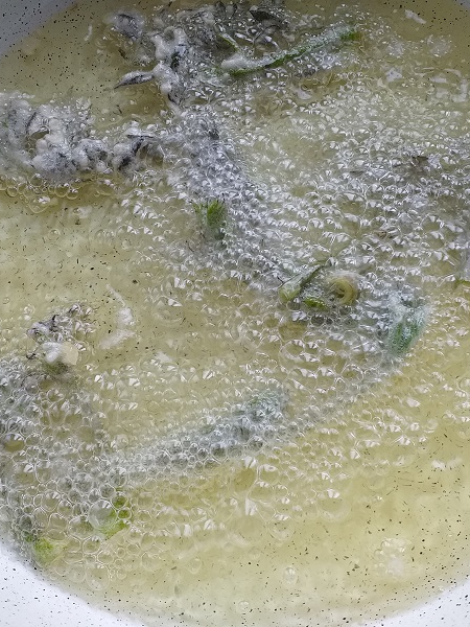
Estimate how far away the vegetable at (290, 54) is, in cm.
26.0
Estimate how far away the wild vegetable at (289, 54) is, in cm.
26.0
